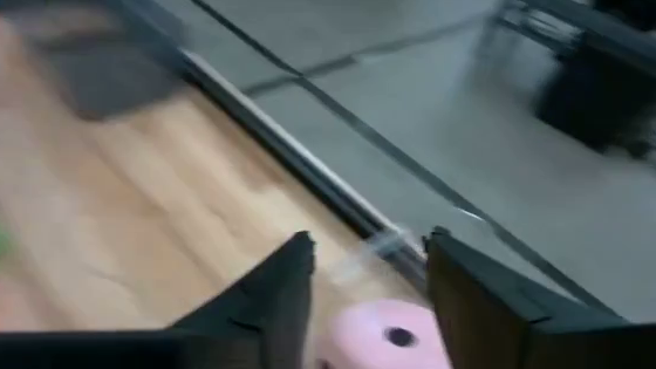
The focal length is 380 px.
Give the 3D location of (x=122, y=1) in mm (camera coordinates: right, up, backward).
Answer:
(-272, 242, -508)

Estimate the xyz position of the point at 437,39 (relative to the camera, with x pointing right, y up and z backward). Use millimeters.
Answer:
(855, 1132, -2944)

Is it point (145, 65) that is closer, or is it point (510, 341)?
point (510, 341)

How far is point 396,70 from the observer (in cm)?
247.9

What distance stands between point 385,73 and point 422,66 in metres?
0.33

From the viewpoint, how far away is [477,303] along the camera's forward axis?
7.4 centimetres

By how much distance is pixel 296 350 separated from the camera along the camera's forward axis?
3.44 inches

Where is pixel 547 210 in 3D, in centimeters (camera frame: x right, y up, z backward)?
(105.1, -12.3, -178.3)

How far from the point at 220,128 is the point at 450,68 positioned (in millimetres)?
2521

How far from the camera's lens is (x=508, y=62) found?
9.467ft

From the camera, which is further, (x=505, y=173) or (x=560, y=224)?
(x=505, y=173)

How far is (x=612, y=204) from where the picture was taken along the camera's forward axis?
1.90 meters

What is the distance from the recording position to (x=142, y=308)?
29.2 cm

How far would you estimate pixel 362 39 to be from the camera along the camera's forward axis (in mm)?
2705

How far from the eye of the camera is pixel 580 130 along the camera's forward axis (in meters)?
2.19

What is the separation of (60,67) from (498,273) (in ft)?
1.42

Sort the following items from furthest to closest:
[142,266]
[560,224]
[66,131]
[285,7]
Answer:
[285,7] → [560,224] → [66,131] → [142,266]

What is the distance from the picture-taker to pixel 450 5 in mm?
3529

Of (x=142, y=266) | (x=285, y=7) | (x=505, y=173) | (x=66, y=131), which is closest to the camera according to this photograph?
(x=142, y=266)

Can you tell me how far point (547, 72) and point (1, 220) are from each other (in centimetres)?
337.3

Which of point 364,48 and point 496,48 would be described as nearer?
point 364,48

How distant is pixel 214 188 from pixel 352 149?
5.031 ft

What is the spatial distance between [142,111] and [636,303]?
187.8cm
